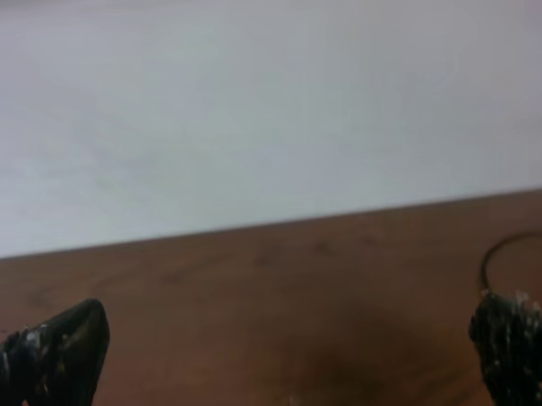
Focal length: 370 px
Range to the spot at x=226, y=331? Give it in cm. Format: JSON

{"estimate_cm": 45.3}

Quick one: depth of the spot at x=399, y=93? Give it in cm. Format: JSON

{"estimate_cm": 52.5}

Does the spot at x=309, y=359 or the spot at x=88, y=73 sit farther from the camera? Format: JSON

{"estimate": "spot at x=88, y=73"}

At what distance from the camera does the spot at x=346, y=317 appear? Give it in cm. Format: JSON

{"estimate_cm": 45.0}

